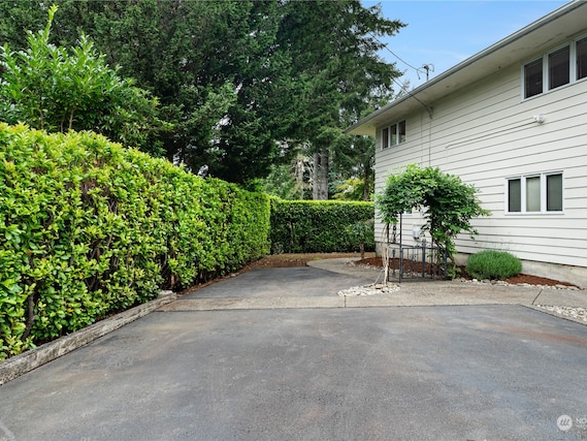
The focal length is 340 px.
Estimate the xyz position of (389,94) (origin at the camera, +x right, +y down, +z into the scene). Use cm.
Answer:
(536, -702, 1872)

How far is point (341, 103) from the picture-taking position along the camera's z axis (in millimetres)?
17759

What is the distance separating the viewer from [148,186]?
5.00 metres

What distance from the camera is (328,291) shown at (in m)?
6.20

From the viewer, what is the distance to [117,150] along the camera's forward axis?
14.4 ft

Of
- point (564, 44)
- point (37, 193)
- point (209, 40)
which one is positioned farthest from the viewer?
point (209, 40)

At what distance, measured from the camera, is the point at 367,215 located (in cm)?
1475

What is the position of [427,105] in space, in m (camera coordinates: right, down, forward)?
(4.03, -3.44, 10.05)

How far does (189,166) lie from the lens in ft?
27.6

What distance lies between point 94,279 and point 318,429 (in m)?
3.20

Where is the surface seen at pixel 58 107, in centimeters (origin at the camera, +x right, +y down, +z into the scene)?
(-360, -173, 530)

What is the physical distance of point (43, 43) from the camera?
15.9 ft

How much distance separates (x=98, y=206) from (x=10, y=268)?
1.29 m

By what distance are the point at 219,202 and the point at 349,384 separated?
547 centimetres

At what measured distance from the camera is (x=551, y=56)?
660cm

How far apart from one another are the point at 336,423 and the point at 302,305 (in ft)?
10.1

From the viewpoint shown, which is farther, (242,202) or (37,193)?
(242,202)

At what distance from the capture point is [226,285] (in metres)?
7.10

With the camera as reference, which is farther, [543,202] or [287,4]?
[287,4]

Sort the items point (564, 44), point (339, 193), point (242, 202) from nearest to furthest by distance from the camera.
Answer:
1. point (564, 44)
2. point (242, 202)
3. point (339, 193)

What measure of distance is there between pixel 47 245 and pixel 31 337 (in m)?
0.83

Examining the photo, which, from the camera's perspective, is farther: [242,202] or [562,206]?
[242,202]

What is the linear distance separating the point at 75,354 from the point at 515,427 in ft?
12.1
